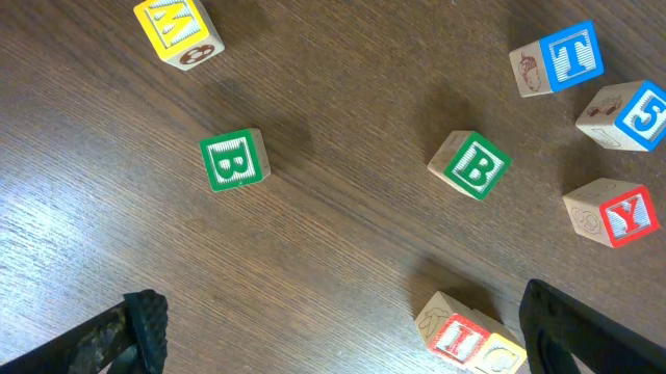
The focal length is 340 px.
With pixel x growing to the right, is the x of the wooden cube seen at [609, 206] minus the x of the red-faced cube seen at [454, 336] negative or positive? positive
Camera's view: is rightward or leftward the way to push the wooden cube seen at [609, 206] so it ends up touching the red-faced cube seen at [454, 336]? leftward
